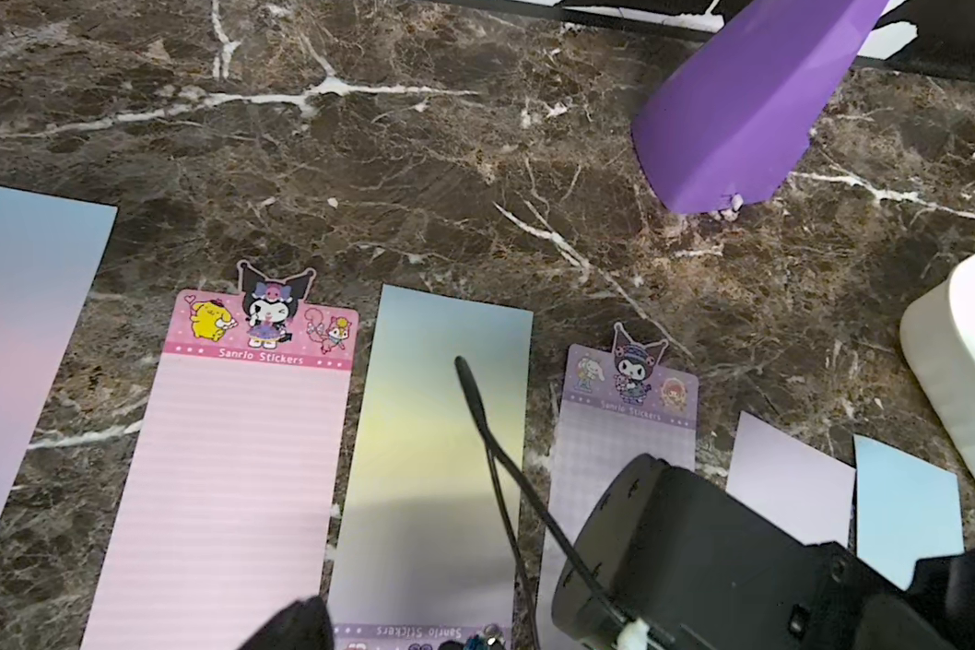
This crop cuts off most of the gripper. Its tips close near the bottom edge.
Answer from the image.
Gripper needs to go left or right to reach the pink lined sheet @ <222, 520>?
Left

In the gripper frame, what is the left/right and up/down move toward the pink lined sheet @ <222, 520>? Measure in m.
0.176 meters to the left, 0.151 meters down

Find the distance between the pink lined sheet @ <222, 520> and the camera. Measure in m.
Around 0.306 meters

